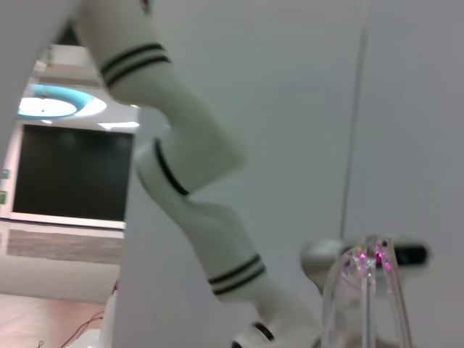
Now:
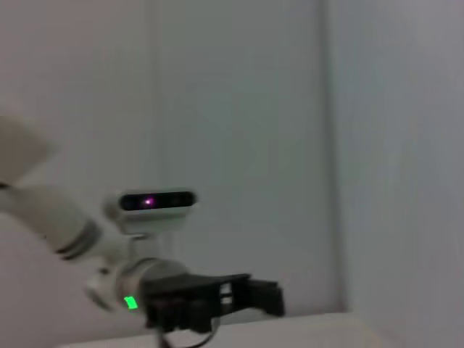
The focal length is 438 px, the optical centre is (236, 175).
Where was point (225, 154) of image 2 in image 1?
[429, 185]
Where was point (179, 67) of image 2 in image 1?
[383, 83]
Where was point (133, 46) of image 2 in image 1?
[335, 59]
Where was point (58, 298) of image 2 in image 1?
[229, 316]
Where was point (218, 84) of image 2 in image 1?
[429, 103]
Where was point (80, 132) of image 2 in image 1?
[270, 146]
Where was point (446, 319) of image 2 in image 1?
out of view
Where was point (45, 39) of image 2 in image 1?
[249, 52]
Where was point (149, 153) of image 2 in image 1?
[339, 175]
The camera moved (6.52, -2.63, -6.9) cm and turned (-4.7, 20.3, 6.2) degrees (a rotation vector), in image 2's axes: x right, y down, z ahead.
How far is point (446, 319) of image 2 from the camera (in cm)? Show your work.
Match in image 1: out of view, so can't triangulate
Depth by eye ≈ 65.9 cm
